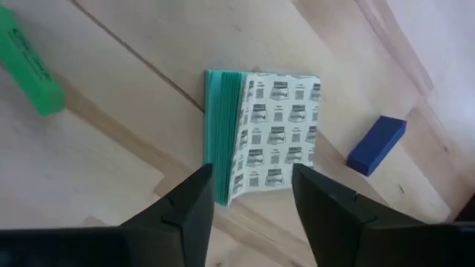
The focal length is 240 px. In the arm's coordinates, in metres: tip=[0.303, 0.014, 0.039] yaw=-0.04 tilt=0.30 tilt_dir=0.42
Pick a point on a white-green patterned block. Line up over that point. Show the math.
White-green patterned block: pixel (267, 133)
Going straight down, the gripper lands at: (240, 153)
Offset right in the image ≈ 0.022 m
Offset up in the image ≈ 0.008 m
Image right, in the arm's axes = (cos(yaw), sin(yaw)) = (cos(-0.04), sin(-0.04)) = (0.999, -0.040)
Image up, in the arm's axes = (-sin(yaw), cos(yaw)) = (0.040, 0.999)
Move = offset right · image right + offset up · image up = 0.022 · (0.999, -0.040) + 0.008 · (0.040, 0.999) = (0.022, 0.007) m
Goal = tip + move = (0.303, 0.014) + (0.022, 0.007) = (0.325, 0.021) m
Length of the move = √(0.022² + 0.007²) = 0.023 m
Lined up before moving (within 0.02 m)? 0.023 ≥ 0.02, so no
